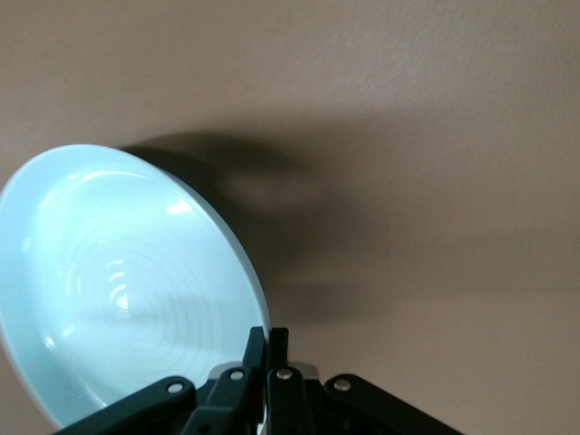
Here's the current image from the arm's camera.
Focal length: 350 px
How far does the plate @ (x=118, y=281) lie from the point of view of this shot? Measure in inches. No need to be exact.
7 inches.
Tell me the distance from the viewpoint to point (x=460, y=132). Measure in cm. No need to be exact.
18 centimetres.
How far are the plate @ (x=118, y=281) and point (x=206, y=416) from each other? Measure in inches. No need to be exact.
4 inches.
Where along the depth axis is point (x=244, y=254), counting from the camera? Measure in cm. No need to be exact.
15 centimetres.
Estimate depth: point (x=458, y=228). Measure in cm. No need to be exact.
19 centimetres.
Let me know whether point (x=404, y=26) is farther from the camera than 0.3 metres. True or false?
False.
